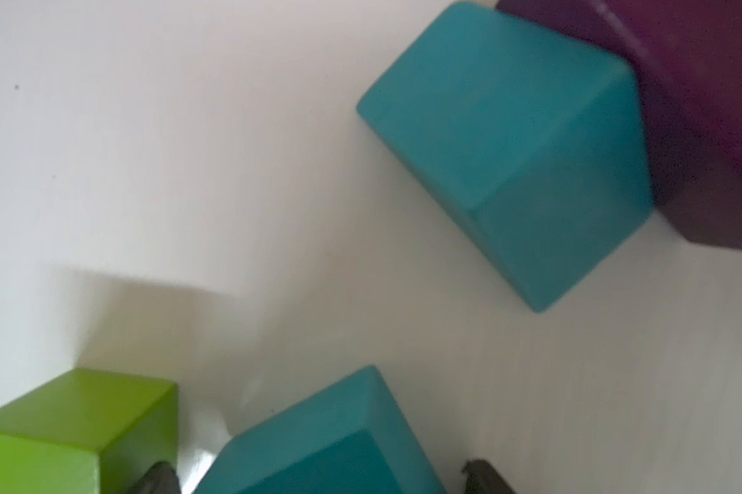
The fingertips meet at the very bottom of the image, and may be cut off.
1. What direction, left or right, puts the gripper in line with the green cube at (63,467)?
Left
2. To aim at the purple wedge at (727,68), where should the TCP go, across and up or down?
5.6 cm right; 8.2 cm up
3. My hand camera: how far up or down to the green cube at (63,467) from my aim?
1.8 cm up
